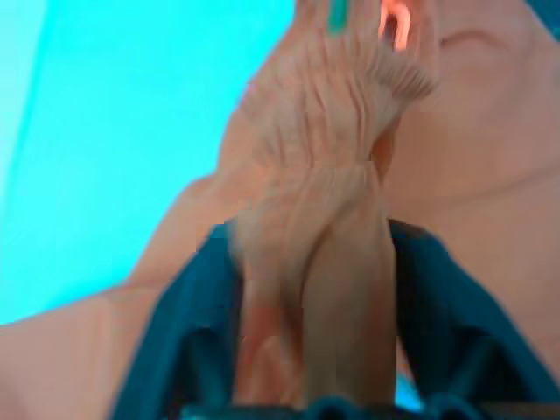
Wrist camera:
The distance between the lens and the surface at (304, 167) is 3.3 inches.
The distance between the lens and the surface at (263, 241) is 3.0 inches.
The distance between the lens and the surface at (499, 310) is 2.7 inches.
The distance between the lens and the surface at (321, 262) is 2.9 inches.
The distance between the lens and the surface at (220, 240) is 3.2 inches.
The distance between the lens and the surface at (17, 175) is 10.8 inches.
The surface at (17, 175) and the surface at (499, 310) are 13.0 inches apart.
